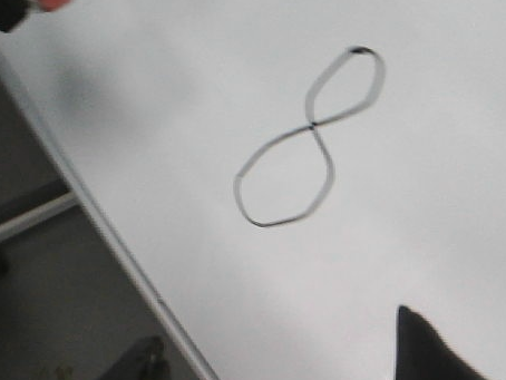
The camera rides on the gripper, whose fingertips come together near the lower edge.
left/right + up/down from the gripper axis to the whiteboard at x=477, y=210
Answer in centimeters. right 11.2 cm, down 3.4 cm
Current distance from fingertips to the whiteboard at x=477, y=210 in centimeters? about 23.3 cm
